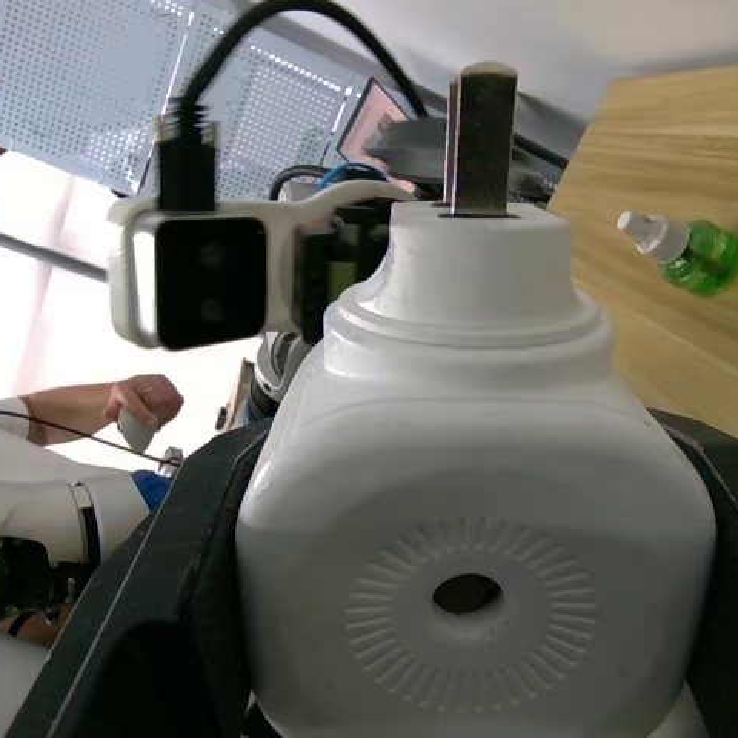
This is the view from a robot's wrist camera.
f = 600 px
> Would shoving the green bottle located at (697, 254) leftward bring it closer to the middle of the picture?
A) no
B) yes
B
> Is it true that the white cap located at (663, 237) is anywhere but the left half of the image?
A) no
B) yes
B
